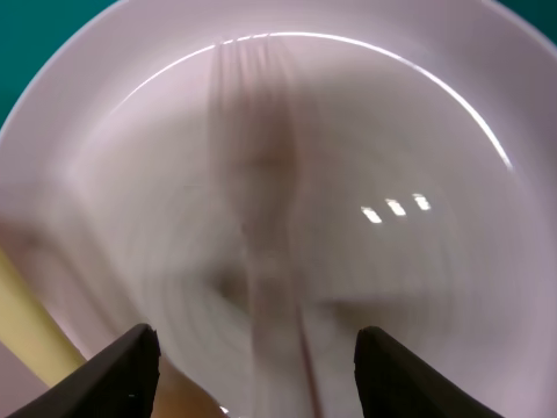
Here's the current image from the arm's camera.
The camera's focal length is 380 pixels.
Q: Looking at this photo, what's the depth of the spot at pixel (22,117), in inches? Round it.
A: 4in.
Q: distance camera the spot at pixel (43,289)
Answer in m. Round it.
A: 0.11m.
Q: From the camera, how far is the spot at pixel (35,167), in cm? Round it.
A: 11cm.
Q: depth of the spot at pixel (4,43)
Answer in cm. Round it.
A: 13cm.
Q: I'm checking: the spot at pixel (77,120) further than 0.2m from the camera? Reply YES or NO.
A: NO.
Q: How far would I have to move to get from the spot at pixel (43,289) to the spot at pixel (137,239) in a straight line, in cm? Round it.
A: 3cm.
